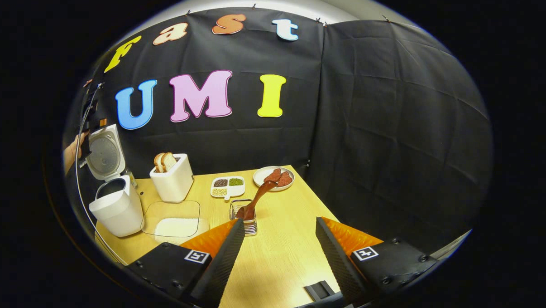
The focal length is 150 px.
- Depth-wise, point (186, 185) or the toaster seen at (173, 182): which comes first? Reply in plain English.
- Comparing point (186, 185) with the toaster seen at (173, 182), the nearer to the camera is the toaster seen at (173, 182).
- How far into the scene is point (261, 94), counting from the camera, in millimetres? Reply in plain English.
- Point (261, 94) has a depth from the camera of 785 millimetres.
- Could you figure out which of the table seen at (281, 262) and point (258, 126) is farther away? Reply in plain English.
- Between point (258, 126) and the table seen at (281, 262), the one that lies farther from the camera is point (258, 126).
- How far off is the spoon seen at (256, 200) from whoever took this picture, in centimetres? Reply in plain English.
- The distance between the lens and the spoon seen at (256, 200) is 38.4 centimetres.
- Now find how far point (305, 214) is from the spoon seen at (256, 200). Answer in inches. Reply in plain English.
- Measured point to point, the spoon seen at (256, 200) and point (305, 214) are 8.2 inches apart.
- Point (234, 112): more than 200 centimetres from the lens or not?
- No.
